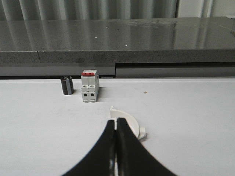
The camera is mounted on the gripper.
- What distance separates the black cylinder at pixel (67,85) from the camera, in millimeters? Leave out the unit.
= 483
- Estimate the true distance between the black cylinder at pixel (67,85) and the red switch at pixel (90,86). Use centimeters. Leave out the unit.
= 7.4
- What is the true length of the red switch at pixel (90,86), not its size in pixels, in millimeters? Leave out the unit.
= 83
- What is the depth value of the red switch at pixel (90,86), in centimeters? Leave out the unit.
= 44.9
